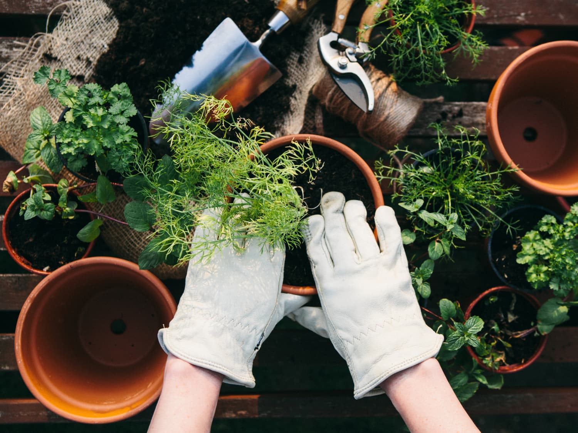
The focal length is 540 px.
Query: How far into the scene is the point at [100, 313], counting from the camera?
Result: The point at [100, 313] sits about 749 millimeters away.
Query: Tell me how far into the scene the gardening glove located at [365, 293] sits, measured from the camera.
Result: About 624 millimeters from the camera.
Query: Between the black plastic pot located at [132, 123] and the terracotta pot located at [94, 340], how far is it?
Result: ~309 millimeters
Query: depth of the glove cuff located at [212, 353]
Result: Its depth is about 592 millimeters.
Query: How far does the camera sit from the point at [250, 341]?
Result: That's 629 millimeters.
